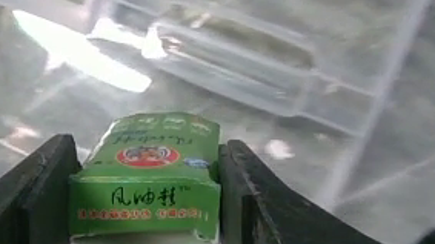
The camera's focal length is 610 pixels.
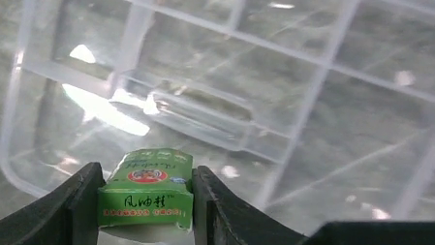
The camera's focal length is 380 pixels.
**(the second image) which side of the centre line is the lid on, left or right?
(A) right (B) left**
A

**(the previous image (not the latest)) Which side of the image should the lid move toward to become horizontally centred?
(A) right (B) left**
B

